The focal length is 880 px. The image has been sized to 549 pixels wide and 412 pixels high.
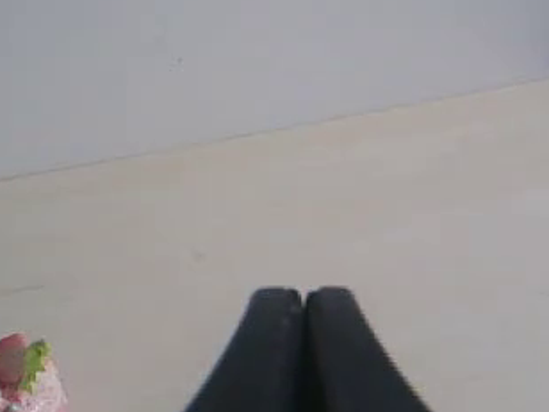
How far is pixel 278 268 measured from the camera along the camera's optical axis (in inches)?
23.37

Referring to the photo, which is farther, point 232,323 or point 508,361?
point 232,323

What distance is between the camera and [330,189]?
660 mm

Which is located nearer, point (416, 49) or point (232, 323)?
point (232, 323)

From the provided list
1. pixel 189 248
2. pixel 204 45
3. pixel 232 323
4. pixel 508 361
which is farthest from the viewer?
pixel 204 45

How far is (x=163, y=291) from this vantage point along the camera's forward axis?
585 millimetres

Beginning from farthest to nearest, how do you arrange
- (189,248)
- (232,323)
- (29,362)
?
(189,248), (232,323), (29,362)

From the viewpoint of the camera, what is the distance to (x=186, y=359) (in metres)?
0.536

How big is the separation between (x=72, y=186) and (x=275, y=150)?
161 mm

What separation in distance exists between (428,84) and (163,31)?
0.233 metres

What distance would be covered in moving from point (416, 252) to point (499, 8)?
0.241 metres

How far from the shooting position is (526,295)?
0.554 m

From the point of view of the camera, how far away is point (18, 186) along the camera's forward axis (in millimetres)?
695

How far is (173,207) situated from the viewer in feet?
2.154

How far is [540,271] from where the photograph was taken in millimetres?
571

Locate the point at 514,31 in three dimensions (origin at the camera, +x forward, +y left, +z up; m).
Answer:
(0.724, -0.201, 0.146)

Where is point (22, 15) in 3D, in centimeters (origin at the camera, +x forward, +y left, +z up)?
(62.8, 18.2, 13.7)

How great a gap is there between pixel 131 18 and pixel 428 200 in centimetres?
25.8

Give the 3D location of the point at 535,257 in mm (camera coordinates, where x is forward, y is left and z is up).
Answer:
(582, -172, -34)

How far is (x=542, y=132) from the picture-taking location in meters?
0.700

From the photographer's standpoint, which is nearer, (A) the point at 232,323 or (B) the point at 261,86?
(A) the point at 232,323

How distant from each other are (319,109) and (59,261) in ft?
0.811

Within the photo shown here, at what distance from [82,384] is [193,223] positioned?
0.501 feet
